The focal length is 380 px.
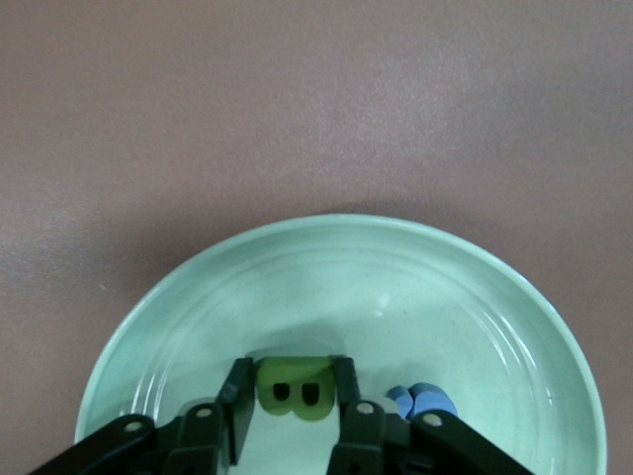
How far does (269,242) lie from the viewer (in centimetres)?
13.6

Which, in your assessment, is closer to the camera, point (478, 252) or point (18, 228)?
point (478, 252)

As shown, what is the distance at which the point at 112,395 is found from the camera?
0.141m

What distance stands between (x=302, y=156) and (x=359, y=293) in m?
0.059

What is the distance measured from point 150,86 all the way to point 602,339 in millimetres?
214

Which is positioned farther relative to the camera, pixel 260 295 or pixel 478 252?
pixel 260 295

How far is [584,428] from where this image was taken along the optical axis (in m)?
0.143

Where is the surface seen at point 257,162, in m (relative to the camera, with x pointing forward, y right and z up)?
(0.151, -0.024, 0.030)

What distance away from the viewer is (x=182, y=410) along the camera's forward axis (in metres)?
0.157

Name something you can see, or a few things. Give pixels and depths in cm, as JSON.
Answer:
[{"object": "blue letter", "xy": [423, 402], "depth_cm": 15.4}, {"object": "plate", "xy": [346, 287], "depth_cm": 15.4}]

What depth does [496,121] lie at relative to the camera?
0.150 m

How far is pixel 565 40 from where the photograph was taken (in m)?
0.147

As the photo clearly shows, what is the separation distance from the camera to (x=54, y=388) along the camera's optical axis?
0.530 ft

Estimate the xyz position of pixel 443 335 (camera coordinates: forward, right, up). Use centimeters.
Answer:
(15.7, 5.1, -4.0)

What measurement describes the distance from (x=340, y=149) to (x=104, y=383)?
123 mm

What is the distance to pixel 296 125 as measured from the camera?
149 mm

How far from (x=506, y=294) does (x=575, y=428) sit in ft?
0.201
